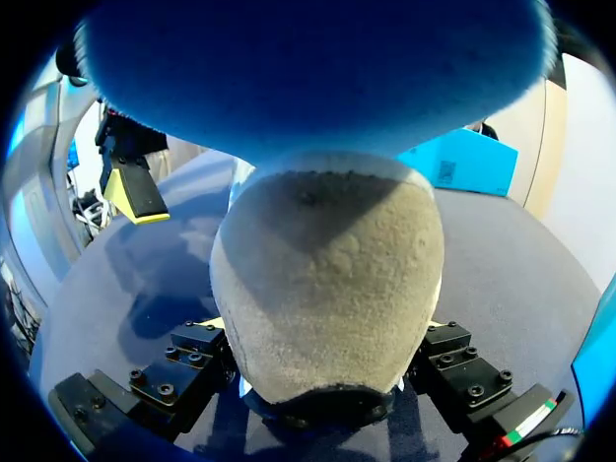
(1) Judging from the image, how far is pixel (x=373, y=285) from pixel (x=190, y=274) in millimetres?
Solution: 181 mm.
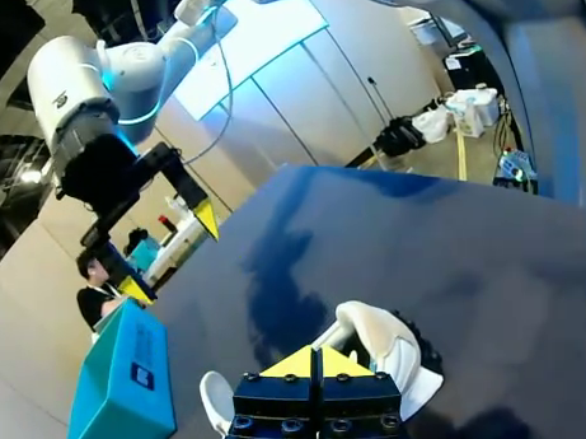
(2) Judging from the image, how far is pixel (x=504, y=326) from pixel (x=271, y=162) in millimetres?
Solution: 2116 mm.
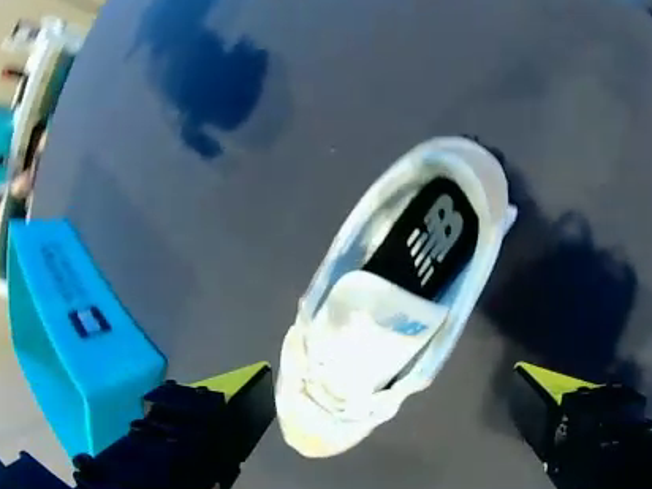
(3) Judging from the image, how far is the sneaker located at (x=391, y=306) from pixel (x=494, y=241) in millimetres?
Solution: 65 mm.
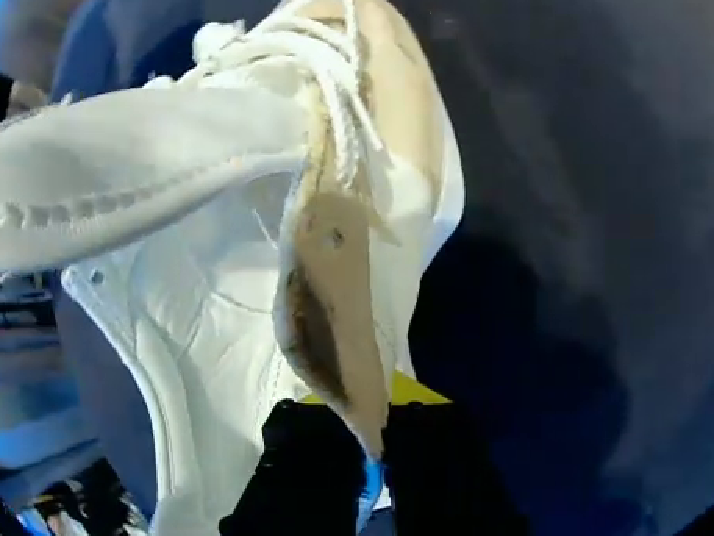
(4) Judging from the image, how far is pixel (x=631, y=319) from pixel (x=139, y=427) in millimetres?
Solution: 420 mm.
